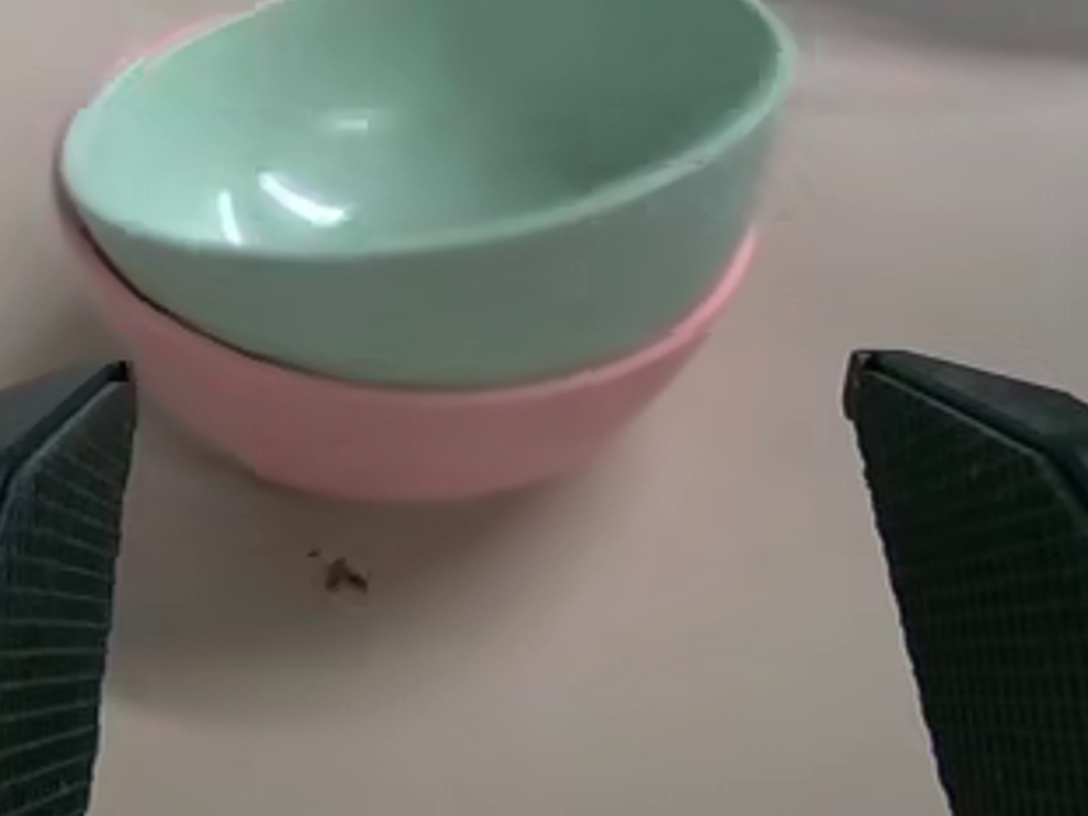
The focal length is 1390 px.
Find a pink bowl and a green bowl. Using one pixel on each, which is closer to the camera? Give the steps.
Pink bowl: at (323, 436), depth ~ 23.1 cm
Green bowl: at (442, 173), depth ~ 31.1 cm
Compare the depths: 23.1 < 31.1
Answer: pink bowl
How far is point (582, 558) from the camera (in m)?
0.256
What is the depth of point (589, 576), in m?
0.253
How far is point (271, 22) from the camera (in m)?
0.305
